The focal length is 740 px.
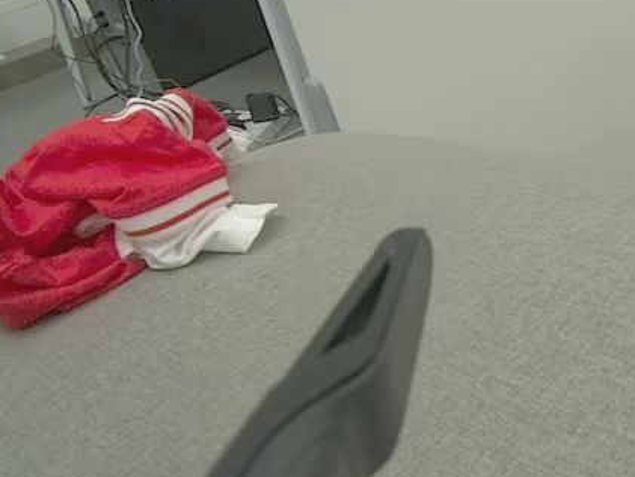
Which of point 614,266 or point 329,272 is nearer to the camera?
point 614,266

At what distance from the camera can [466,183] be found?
1.516ft

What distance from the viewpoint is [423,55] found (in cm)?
96.9

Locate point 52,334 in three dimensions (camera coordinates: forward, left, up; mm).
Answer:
(473, 137, -50)

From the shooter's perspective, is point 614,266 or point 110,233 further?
point 110,233

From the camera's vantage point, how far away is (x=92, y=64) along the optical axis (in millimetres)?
2170

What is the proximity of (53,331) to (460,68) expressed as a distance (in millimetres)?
605

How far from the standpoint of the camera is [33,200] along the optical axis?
0.47 meters

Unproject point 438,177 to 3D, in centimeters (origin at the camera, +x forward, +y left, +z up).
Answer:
(48.5, -7.5, 3.9)

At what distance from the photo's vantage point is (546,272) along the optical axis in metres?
0.34

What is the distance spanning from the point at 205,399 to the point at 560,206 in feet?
0.65

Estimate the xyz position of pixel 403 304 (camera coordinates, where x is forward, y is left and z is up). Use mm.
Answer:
(97, -11, -8)

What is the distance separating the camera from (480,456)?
25.3 cm

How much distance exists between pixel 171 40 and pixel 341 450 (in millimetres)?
2039

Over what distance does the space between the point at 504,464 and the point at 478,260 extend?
142 millimetres

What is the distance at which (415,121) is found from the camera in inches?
41.06

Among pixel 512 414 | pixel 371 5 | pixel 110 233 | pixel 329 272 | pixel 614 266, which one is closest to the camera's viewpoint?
pixel 512 414

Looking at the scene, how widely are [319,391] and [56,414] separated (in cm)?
33.6

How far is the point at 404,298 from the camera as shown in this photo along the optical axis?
0.10 m

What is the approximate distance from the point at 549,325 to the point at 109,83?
1994 mm

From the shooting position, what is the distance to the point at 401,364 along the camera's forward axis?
93mm

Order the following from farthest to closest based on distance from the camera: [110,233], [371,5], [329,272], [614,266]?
[371,5] > [110,233] > [329,272] > [614,266]
